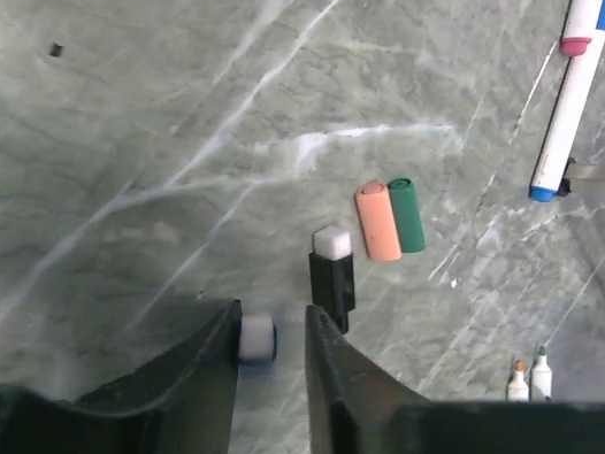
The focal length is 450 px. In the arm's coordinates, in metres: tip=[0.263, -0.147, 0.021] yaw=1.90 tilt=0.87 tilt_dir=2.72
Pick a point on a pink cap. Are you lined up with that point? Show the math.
Pink cap: at (572, 45)
Where the gripper would land if it went straight down: (271, 313)
Offset right in the image ≈ 0.186 m
Offset up in the image ≈ 0.102 m
Image right, in the arm's axes = (cos(yaw), sin(yaw)) = (cos(1.90), sin(1.90)) = (-0.323, 0.946)
Image up, in the arm's axes = (-sin(yaw), cos(yaw)) = (-0.946, -0.323)
Move = offset right · image right + offset up · image up = 0.186 · (-0.323, 0.946) + 0.102 · (-0.946, -0.323) = (-0.157, 0.143) m
New position = tip + move = (0.263, -0.147) + (-0.157, 0.143) = (0.106, -0.004) m
Distance to move = √((-0.157)² + 0.143²) = 0.212 m
Lined up (within 0.02 m)? 0.212 ≥ 0.02, so no
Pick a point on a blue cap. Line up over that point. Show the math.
Blue cap: at (541, 194)
Where the gripper would land if it went straight down: (271, 313)
Offset right in the image ≈ 0.183 m
Offset up in the image ≈ 0.025 m
Image right, in the arm's axes = (cos(yaw), sin(yaw)) = (cos(1.90), sin(1.90)) = (-0.323, 0.946)
Image up, in the arm's axes = (-sin(yaw), cos(yaw)) = (-0.946, -0.323)
Move = offset right · image right + offset up · image up = 0.183 · (-0.323, 0.946) + 0.025 · (-0.946, -0.323) = (-0.083, 0.165) m
New position = tip + move = (0.263, -0.147) + (-0.083, 0.165) = (0.180, 0.018) m
Distance to move = √((-0.083)² + 0.165²) = 0.185 m
Lined up before the move (within 0.02 m)? 0.185 ≥ 0.02, so no
